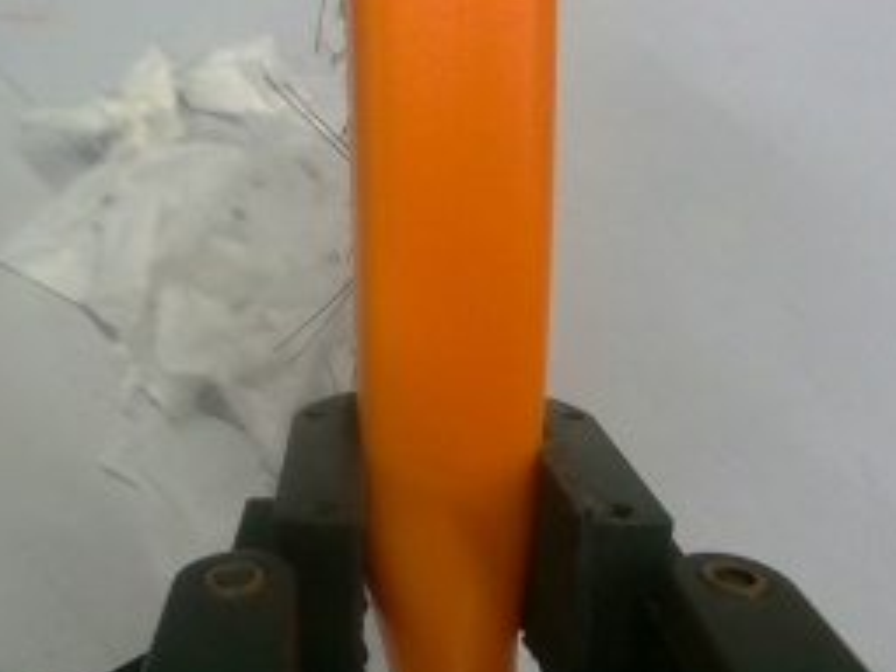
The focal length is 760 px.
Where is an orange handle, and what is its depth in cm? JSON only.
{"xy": [449, 54], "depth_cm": 7.7}
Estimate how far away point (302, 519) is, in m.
0.076
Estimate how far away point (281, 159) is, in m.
0.234
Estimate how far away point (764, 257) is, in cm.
22.0
